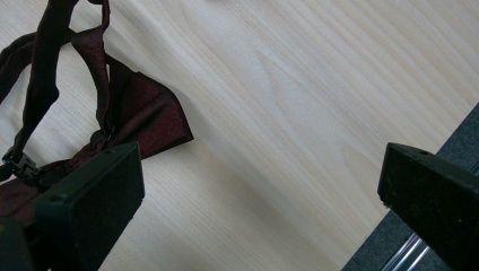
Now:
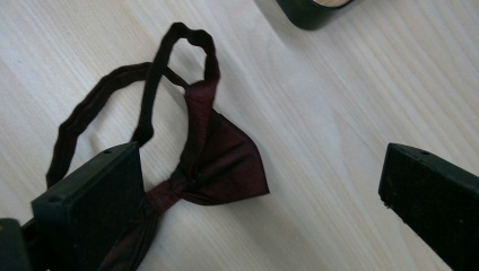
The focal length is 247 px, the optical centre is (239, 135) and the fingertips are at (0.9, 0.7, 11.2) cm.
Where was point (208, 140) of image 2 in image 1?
[121, 95]
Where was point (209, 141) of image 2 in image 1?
[123, 96]
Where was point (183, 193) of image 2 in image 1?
[104, 151]
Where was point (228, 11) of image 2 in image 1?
out of view
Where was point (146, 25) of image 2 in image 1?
out of view
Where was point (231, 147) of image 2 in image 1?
[149, 100]
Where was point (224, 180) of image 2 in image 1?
[146, 133]
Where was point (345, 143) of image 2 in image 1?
[274, 83]
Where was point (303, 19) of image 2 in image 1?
out of view
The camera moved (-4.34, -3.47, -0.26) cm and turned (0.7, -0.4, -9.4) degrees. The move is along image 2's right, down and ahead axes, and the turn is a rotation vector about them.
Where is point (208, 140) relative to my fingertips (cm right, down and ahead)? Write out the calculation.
In image 1: (121, 95)
Lens distortion: small
With the camera's turn undone = (121, 95) rotated by (-0.7, 0.4, 9.4) degrees = (131, 80)
Disparity in x = 131 - 208 = -77 px
Pixels from centre = 131 - 239 = -108 px
Depth = (focal length × move right - pixels from centre × move ahead) / disparity = (247 × (-4.34) - (-108) × (-0.26)) / (-77) = (-1071.98 - 28.08) / (-77) = -1100.06 / (-77) = 14.3 cm
Right of the camera = (x - centre x) × depth / focal length = (208 - 239) × 14.3 / 247 = -1.8 cm
Down from the camera = (y - centre y) × depth / focal length = (140 - 135) × 14.3 / 247 = 0.3 cm
From the fingertips = (right, down, depth) - fingertips = (-1.8, 0.3, 14.3) - (0.9, 0.7, 11.2) = (-2.7, -0.4, 3.1) cm
Between the fingers? no
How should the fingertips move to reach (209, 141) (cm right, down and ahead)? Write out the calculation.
In image 1: (123, 96)
Lens distortion: small
With the camera's turn undone = (123, 96) rotated by (-0.7, 0.4, 9.4) degrees = (133, 81)
Disparity in x = 133 - 209 = -76 px
Pixels from centre = 133 - 239 = -106 px
Depth = (focal length × move right - pixels from centre × move ahead) / disparity = (247 × (-4.34) - (-106) × (-0.26)) / (-76) = (-1071.98 - 27.56) / (-76) = -1099.54 / (-76) = 14.5 cm
Right of the camera = (x - centre x) × depth / focal length = (209 - 239) × 14.5 / 247 = -1.8 cm
Down from the camera = (y - centre y) × depth / focal length = (141 - 135) × 14.5 / 247 = 0.4 cm
From the fingertips = (right, down, depth) - fingertips = (-1.8, 0.4, 14.5) - (0.9, 0.7, 11.2) = (-2.7, -0.3, 3.3) cm
Between the fingers? no
